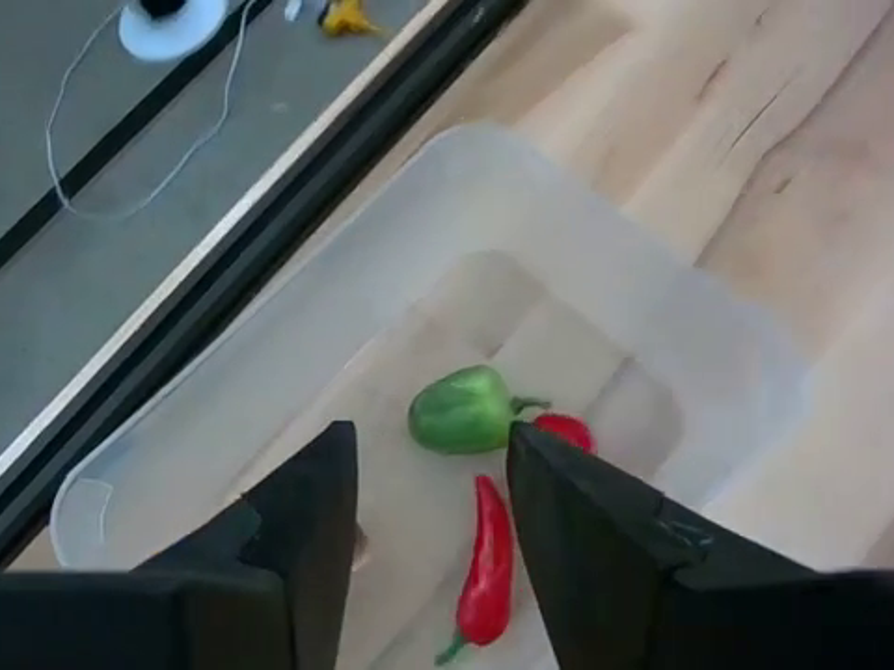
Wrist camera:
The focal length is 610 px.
I need to line up with the green pepper seen at <459, 410>. How far sideways? Reply in plain English.
Answer:
The sideways correction needed to align the end effector with the green pepper seen at <459, 410> is 16 millimetres to the right.
For this image, determine the depth of the green pepper seen at <459, 410>. Reply in plain English.
Answer:
The distance between the lens and the green pepper seen at <459, 410> is 200 millimetres.
